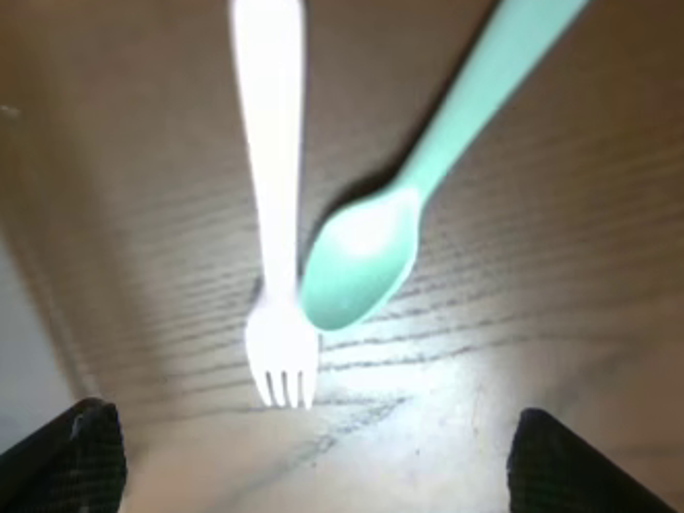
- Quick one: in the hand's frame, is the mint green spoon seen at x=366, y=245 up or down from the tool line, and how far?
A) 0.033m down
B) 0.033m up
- A)
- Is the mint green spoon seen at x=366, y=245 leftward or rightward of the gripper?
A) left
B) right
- B)
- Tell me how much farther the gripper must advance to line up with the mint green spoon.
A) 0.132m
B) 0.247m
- A)
